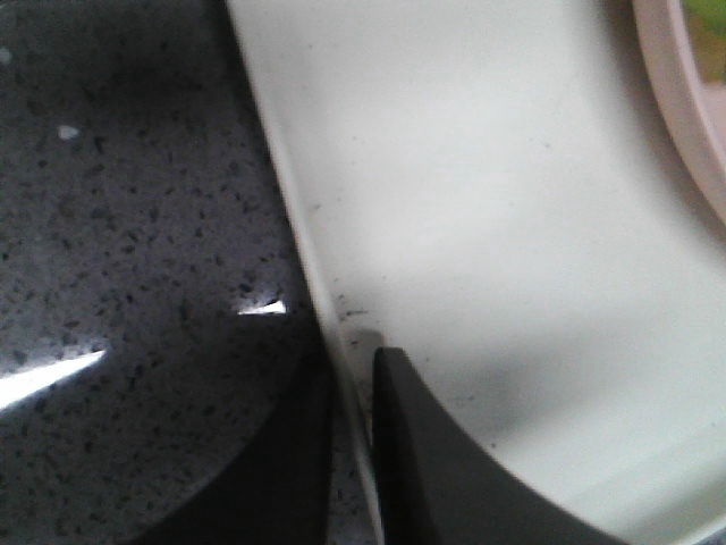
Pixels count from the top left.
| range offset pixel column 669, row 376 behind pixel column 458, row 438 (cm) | 7.0 |
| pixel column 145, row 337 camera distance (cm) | 11.3 |
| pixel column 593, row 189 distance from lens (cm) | 14.2 |
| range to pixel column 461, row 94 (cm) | 13.0 |
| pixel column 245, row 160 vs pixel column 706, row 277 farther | pixel column 706, row 277 |
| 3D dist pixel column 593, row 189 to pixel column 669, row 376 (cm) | 5.7 |
